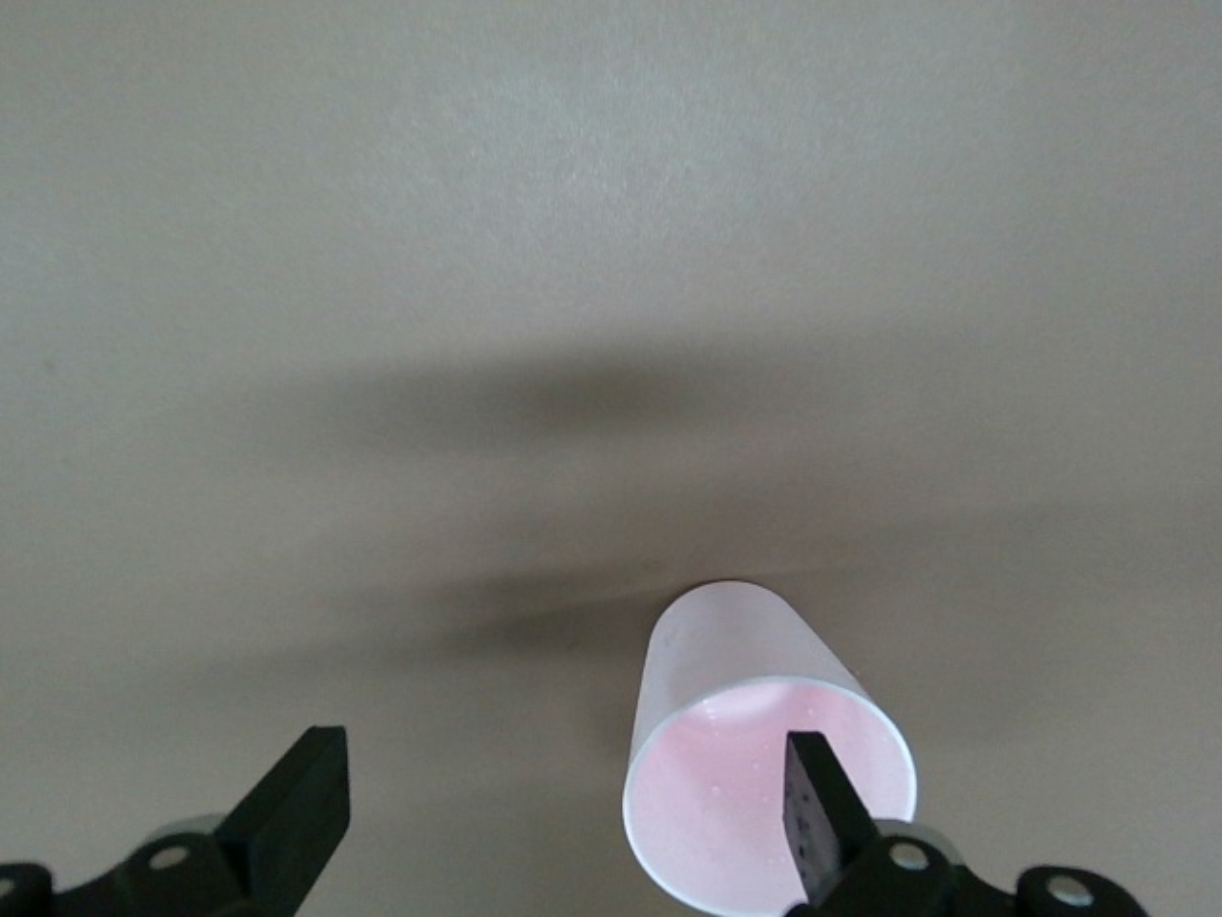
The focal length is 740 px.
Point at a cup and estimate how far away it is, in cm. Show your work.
Location: (739, 677)
Edge pixels: (633, 846), (843, 666)
Size in pixels = sqrt((843 - 633)^2 + (846 - 666)^2) = 277 px
Actual size ≈ 7.5 cm
Distance from the camera = focal length * actual size / size in pixels = 740 * 7.5 / 277 = 20.0 cm
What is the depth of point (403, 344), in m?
0.24
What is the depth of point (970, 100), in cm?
22.0
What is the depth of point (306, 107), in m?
0.22
